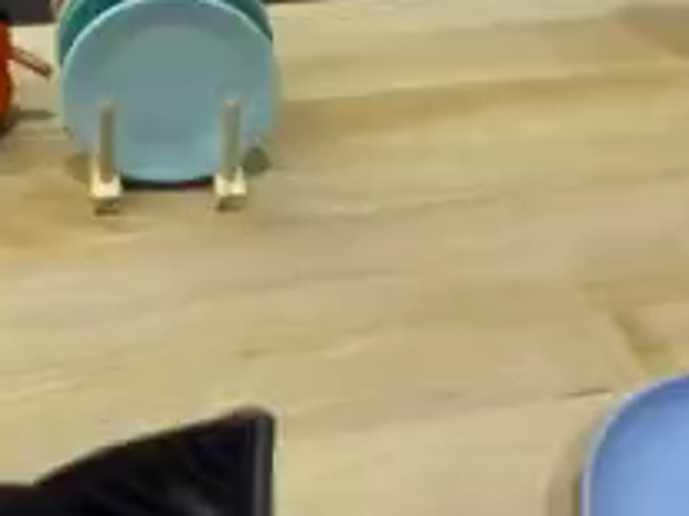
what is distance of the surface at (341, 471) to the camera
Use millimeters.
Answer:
591 mm
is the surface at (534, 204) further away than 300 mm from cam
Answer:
yes
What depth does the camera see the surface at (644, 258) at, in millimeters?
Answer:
703 mm
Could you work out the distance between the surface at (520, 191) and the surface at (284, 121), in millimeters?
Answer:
146 mm
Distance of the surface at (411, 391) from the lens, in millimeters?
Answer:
626 mm
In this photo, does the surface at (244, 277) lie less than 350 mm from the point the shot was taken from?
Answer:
no
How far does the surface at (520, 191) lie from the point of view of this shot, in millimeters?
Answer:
723 mm
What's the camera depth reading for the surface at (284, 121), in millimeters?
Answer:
731 mm
